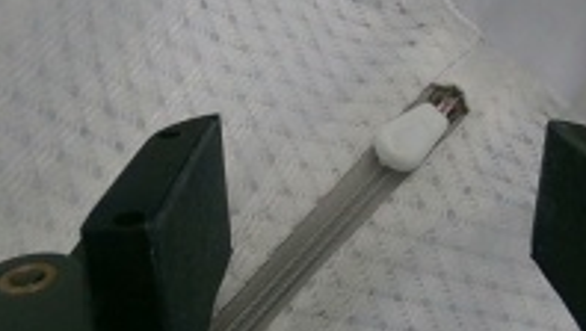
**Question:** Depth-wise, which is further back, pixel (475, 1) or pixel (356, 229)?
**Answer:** My answer is pixel (475, 1).

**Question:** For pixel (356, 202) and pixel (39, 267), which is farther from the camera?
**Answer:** Pixel (356, 202) is the more distant one.

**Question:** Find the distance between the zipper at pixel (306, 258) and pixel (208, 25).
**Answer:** I'd say 5.6 centimeters.

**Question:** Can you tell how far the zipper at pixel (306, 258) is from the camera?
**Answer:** Its depth is about 12.9 centimeters.

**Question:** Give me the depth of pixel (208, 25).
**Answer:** About 14.5 centimeters from the camera.

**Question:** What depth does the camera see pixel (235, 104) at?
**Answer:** Approximately 14.1 centimeters.

